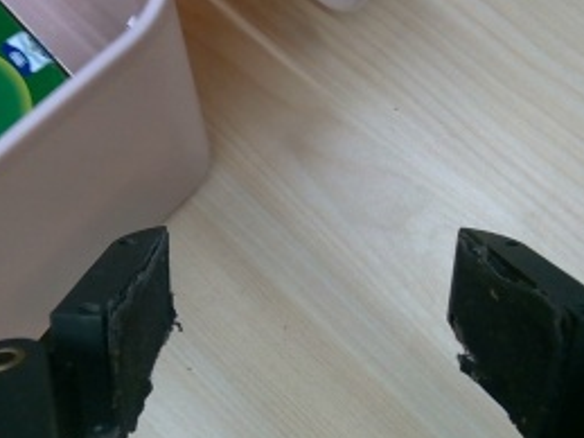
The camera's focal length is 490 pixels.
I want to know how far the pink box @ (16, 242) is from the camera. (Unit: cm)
12.6 centimetres
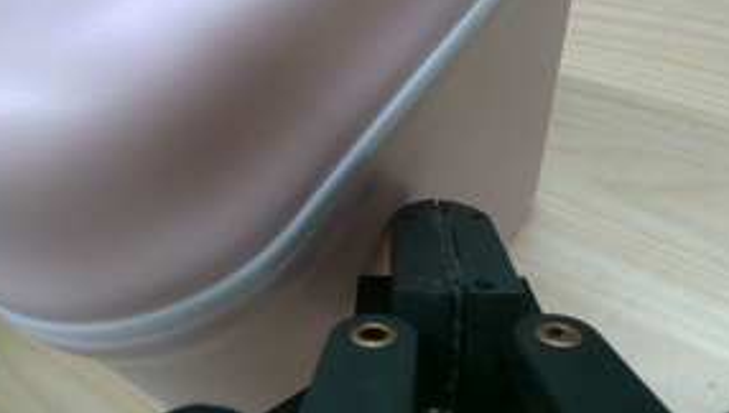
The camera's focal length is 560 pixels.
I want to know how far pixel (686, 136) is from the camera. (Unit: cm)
23.1 centimetres
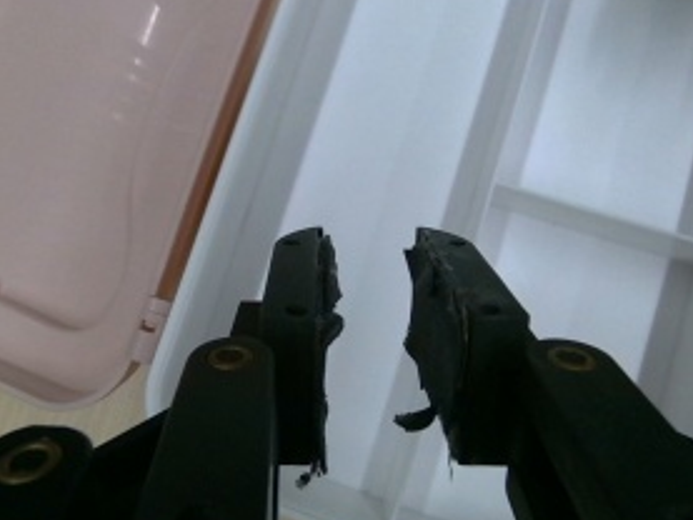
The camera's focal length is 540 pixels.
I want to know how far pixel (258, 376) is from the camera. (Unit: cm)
6.8 centimetres
